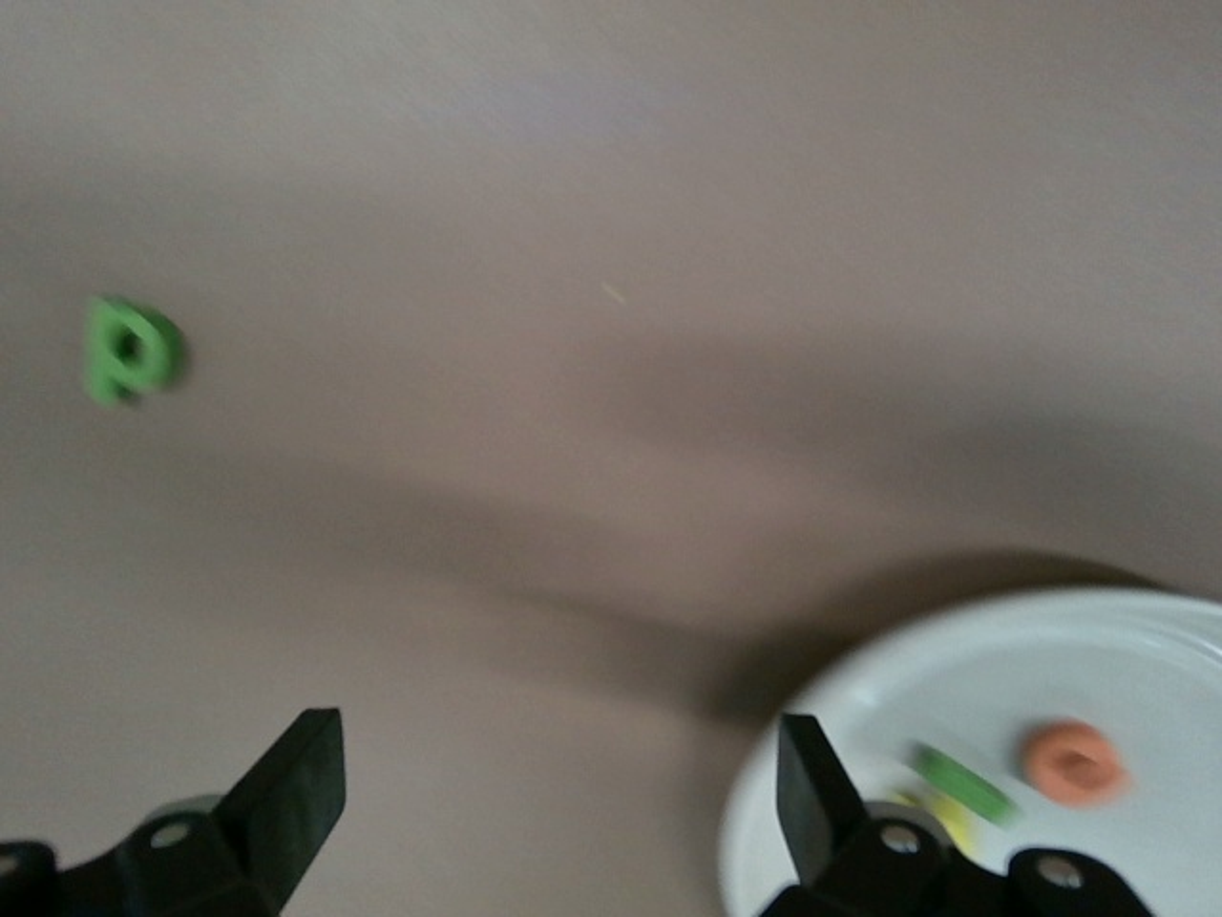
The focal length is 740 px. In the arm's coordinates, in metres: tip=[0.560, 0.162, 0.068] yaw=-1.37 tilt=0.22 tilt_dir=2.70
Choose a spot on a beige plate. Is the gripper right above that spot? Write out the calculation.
Beige plate: at (1146, 648)
Spot straight below the gripper: (610, 584)
Gap right in the picture ≈ 0.155 m
Gap up in the picture ≈ -0.008 m
Picture right, in the arm's axes = (cos(yaw), sin(yaw)) = (cos(-1.37), sin(-1.37)) = (0.199, -0.980)
Picture up, in the arm's axes = (-sin(yaw), cos(yaw)) = (0.980, 0.199)
Move = gap right × picture right + gap up × picture up = 0.155 × (0.199, -0.980) + (-0.008) × (0.980, 0.199) = (0.023, -0.153) m
Goal = tip + move = (0.560, 0.162) + (0.023, -0.153) = (0.583, 0.009) m
Distance to move = √(0.023² + (-0.153)²) = 0.155 m
Lined up (within 0.02 m)? 0.155 ≥ 0.02, so no
